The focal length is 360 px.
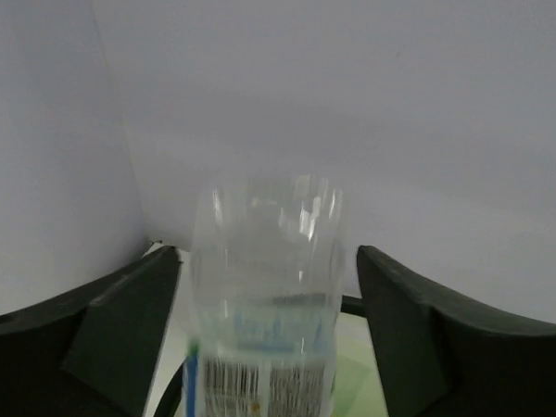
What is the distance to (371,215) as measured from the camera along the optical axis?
17.86 inches

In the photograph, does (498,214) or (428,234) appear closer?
(498,214)

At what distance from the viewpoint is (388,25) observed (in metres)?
0.325

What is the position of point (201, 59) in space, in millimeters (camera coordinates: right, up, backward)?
(-85, 165, -402)

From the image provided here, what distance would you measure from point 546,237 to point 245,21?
15.64 inches

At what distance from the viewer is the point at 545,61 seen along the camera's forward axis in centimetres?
30.4

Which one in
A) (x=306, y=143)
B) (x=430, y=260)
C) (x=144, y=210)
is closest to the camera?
(x=306, y=143)

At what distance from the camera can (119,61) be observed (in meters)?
0.438

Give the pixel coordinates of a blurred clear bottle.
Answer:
(263,319)

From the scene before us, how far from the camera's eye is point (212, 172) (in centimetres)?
49.5

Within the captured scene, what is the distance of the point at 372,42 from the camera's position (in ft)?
1.106

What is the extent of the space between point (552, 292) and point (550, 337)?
19.64 inches

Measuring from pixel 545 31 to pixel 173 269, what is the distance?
34.1 centimetres

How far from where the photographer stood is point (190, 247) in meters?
0.605

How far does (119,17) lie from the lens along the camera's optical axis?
40.3 cm

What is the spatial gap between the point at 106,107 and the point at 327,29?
11.78 inches

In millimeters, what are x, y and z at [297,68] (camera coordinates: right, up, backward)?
(21, 145, -374)

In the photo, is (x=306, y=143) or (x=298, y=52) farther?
(x=306, y=143)
